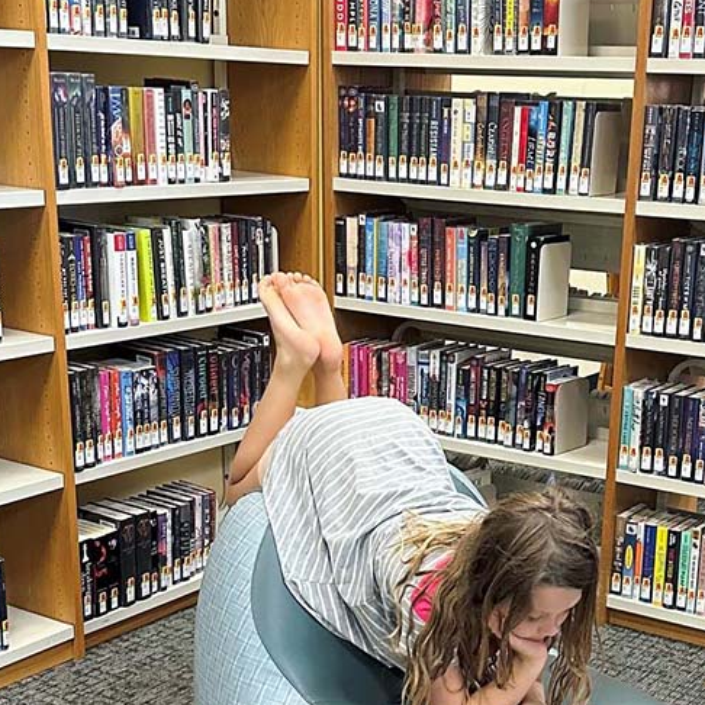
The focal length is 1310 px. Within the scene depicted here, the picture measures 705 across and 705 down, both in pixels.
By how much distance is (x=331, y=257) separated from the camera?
3.99 m

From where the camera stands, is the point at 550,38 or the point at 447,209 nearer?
the point at 550,38

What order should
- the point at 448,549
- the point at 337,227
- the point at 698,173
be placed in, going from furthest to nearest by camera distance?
1. the point at 337,227
2. the point at 698,173
3. the point at 448,549

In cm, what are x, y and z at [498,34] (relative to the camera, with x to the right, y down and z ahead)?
(40, -86, 361)

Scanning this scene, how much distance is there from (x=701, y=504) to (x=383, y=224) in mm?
1483

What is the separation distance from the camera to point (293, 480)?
248 cm

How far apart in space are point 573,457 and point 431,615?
5.57 feet

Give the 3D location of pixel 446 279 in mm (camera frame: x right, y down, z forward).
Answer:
(270, -208, 3795)

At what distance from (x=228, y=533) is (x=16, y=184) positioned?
3.88 feet

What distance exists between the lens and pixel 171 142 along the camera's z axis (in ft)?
11.7

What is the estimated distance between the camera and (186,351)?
3686 mm

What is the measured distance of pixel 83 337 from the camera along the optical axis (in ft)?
10.8

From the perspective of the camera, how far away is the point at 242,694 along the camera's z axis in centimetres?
227

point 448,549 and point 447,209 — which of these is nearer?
point 448,549

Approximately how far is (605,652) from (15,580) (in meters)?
1.57

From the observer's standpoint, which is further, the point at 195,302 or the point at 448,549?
the point at 195,302

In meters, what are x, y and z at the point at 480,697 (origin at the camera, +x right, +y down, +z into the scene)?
(0.21, 0.56, 2.09)

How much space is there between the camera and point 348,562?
2.28 metres

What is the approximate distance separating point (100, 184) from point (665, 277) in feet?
4.73

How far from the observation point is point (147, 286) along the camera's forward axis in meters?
3.50

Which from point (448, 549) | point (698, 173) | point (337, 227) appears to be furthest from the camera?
point (337, 227)

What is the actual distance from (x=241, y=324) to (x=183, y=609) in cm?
89

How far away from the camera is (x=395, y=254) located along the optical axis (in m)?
3.88
